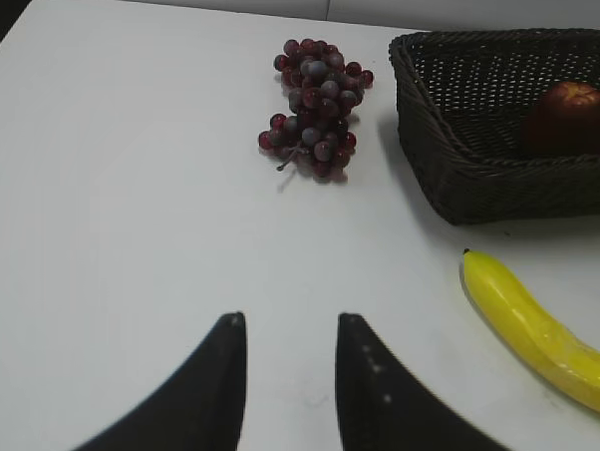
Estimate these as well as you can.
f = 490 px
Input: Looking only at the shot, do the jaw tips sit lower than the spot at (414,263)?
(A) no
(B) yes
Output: B
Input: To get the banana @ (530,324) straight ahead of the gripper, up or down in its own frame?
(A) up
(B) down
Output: B
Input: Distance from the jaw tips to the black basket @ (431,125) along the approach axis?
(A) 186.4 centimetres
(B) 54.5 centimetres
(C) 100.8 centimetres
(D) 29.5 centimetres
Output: D
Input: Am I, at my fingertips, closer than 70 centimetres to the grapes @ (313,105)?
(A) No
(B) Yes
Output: B
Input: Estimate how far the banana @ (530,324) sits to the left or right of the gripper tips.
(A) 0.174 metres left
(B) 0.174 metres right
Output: B
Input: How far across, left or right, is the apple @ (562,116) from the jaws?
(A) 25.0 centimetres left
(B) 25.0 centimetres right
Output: B
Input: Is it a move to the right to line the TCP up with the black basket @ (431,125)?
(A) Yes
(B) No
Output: A
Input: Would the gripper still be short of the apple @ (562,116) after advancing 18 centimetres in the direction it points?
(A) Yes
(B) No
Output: A
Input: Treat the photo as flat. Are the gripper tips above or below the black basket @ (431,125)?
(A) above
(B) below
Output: B
